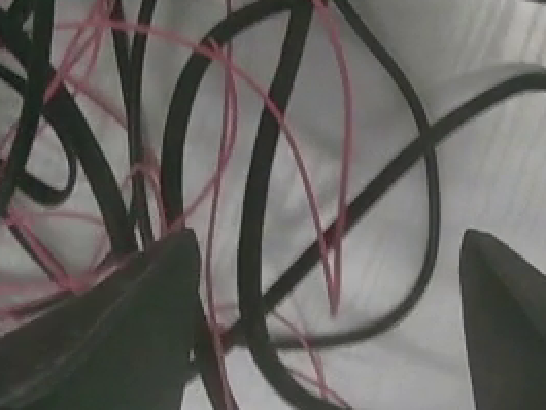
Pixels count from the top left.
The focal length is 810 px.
**Question:** depth of the spot at pixel (433, 242)
**Answer:** around 21.9 centimeters

**Question:** Please compare the spot at pixel (355, 126) and the spot at pixel (157, 396) and say which is nearer to the camera.
**Answer:** the spot at pixel (157, 396)

**Question:** What is the Euclidean distance between the spot at pixel (355, 126) and the spot at pixel (5, 198)?
**Answer:** around 9.9 centimeters

**Question:** Which would the camera see as farther away: the spot at pixel (5, 198) or the spot at pixel (505, 365)?
**Answer:** the spot at pixel (5, 198)

**Question:** Depth reading at the spot at pixel (425, 347)?
**Answer:** around 23.2 centimeters

**Question:** I'm wondering how far the spot at pixel (157, 396) is from the spot at pixel (400, 336).
**Answer:** around 12.2 centimeters

**Question:** Looking at this photo, what's the depth of the spot at pixel (400, 336)?
**Answer:** around 23.2 centimeters

